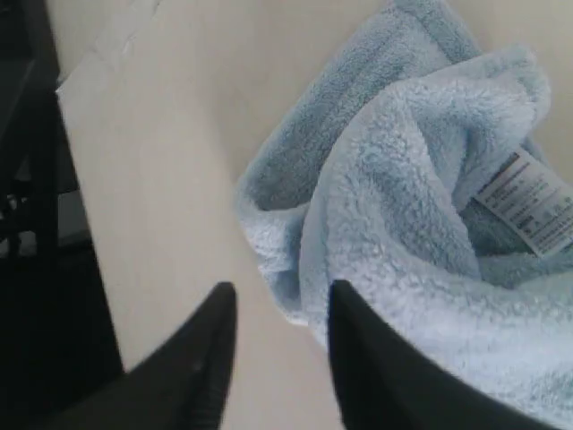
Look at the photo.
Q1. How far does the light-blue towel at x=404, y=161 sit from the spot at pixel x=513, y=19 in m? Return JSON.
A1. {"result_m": 0.107}

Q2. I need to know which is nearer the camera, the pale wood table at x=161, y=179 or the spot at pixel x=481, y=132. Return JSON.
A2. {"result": "spot at pixel x=481, y=132"}

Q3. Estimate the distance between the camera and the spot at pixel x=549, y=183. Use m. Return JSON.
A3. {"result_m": 0.188}

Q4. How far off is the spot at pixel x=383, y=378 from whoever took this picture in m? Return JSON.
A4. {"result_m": 0.074}

